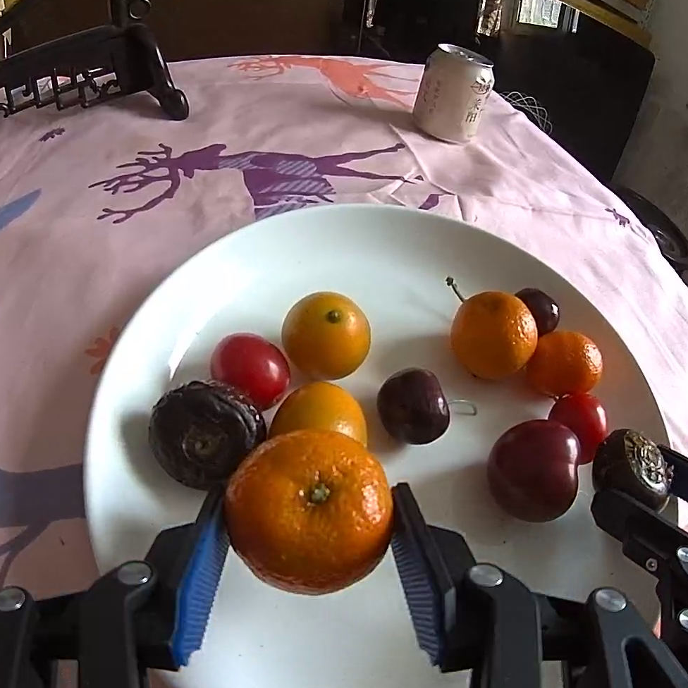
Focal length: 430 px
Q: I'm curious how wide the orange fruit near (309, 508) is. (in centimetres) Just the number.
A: 4.2
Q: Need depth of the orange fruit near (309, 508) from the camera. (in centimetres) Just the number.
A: 9.8
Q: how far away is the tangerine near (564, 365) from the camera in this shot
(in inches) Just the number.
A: 6.6
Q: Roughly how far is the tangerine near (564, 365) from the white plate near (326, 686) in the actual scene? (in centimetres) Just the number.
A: 16.1
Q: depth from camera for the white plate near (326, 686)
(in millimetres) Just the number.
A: 119
